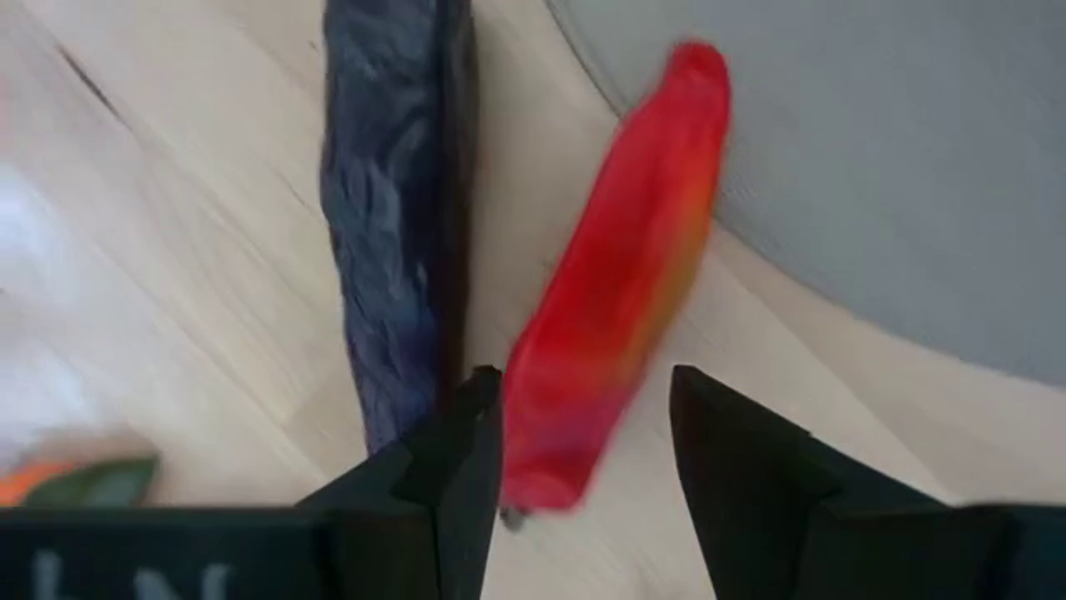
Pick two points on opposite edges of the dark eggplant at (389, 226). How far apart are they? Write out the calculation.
Real span ≈ 3.5 cm
Opposite edges: (329, 225), (467, 228)
Apparent span = √((467 - 329)² + (228 - 225)²) = 138 px
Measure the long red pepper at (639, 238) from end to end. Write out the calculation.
Real span ≈ 11.8 cm
Opposite edges: (512, 506), (724, 62)
Apparent span = √((724 - 512)² + (506 - 62)²) = 492 px
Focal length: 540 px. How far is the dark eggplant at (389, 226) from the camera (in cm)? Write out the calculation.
Depth = focal length × real span / apparent span = 540 × 3.5 / 138 = 13.7 cm
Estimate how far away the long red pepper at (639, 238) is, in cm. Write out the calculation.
Depth = focal length × real span / apparent span = 540 × 11.8 / 492 = 13.0 cm
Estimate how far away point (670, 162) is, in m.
0.12
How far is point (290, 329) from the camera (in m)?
0.18
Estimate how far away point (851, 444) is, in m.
0.15
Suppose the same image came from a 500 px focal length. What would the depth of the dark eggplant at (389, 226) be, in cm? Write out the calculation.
Depth = focal length × real span / apparent span = 500 × 3.5 / 138 = 12.7 cm
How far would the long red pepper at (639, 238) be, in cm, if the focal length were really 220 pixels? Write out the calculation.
Depth = focal length × real span / apparent span = 220 × 11.8 / 492 = 5.3 cm
